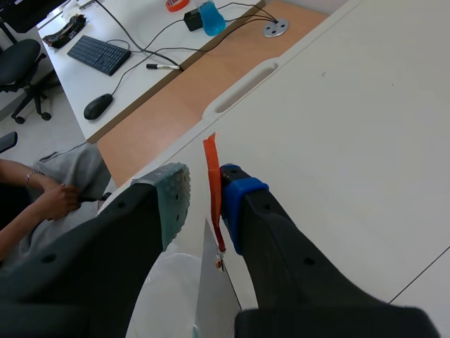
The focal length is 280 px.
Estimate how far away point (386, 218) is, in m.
0.224
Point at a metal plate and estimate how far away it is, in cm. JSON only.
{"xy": [272, 29], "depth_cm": 75.0}
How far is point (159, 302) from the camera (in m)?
0.254
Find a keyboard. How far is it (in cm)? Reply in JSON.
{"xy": [103, 56], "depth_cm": 98.6}
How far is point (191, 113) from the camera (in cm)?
69.7
